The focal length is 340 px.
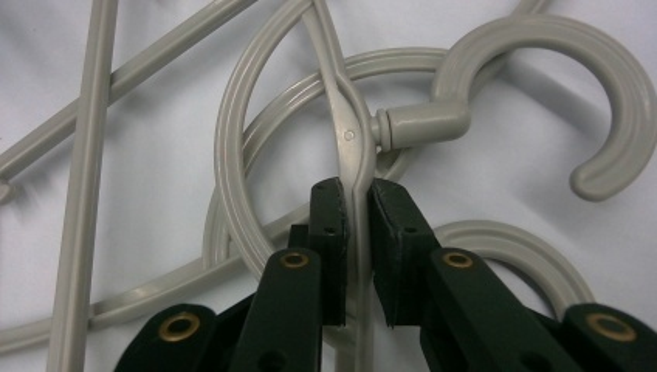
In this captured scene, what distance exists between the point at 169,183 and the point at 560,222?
14.1 cm

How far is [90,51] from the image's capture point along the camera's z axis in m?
0.120

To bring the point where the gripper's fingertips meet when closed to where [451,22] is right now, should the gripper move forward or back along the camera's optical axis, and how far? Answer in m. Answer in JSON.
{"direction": "forward", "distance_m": 0.025}

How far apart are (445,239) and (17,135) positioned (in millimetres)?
187

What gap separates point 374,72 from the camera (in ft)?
0.401

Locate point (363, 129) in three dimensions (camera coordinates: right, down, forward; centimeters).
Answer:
(0.9, -1.5, 9.0)

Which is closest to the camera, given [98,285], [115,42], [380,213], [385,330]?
[380,213]

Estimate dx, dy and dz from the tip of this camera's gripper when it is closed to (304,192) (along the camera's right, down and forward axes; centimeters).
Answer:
(-1.7, -0.4, 1.1)

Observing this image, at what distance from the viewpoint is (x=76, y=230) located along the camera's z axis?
94mm

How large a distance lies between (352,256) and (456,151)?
0.197 ft

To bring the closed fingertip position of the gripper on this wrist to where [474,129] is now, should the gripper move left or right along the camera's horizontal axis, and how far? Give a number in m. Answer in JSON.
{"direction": "right", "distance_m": 0.044}

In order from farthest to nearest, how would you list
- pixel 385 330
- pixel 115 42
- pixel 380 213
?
pixel 115 42 > pixel 385 330 > pixel 380 213

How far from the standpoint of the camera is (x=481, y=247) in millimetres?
104

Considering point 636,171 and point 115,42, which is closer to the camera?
point 636,171

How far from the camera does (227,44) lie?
150mm

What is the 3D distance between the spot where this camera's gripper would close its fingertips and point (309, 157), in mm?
28

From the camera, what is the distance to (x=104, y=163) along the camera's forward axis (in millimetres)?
141

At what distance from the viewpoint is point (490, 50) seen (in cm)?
10.7

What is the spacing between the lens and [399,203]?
81mm

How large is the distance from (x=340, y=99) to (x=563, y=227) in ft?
0.271

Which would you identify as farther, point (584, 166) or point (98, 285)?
point (98, 285)

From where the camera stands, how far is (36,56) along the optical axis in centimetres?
16.6

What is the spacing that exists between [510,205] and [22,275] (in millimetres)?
183

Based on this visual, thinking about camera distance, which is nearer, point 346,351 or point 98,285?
point 346,351

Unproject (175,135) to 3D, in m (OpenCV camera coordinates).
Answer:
(-0.063, -0.021, 0.140)

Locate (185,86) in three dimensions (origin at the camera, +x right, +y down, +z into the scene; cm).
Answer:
(-6.2, -4.4, 14.7)

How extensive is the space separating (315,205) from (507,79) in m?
0.094
